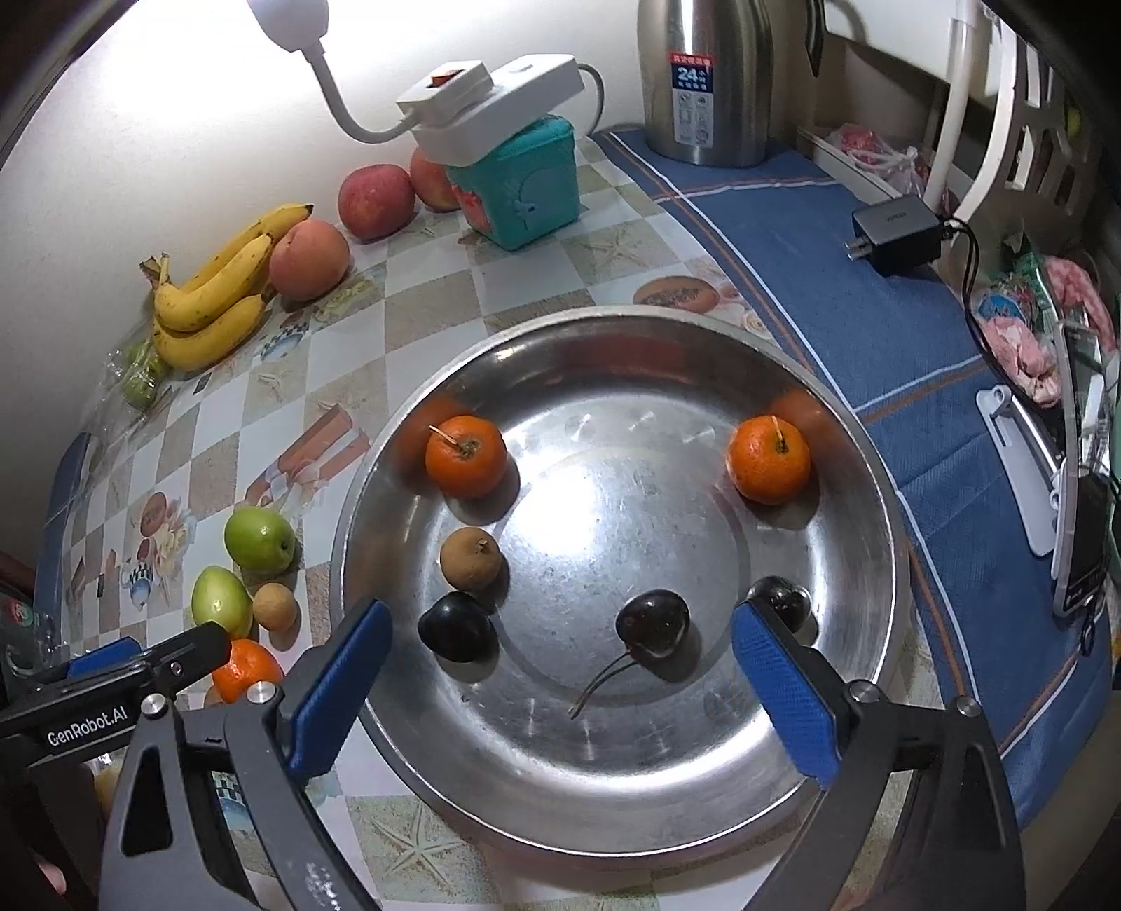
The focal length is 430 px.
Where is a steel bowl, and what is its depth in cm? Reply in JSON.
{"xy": [747, 771], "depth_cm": 12.3}
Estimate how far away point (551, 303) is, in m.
0.245
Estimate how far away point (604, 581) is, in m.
0.177
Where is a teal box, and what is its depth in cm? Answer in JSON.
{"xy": [516, 183], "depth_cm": 22.6}
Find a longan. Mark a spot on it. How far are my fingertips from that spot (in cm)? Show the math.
Where the fingertips would meet: at (562, 600), depth ≈ 12.9 cm
Longan: at (470, 559), depth ≈ 16.7 cm
Forward = object depth − fingertip depth = 16.7 − 12.9 = 3.8 cm
Right of the fingertips ≈ -3.6 cm
Down from the fingertips ≈ -0.5 cm
Distance = √(forward² + right² + down²) = √(3.8² + (-3.6)² + (-0.5)²) = 5.3 cm
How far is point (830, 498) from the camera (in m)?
0.160
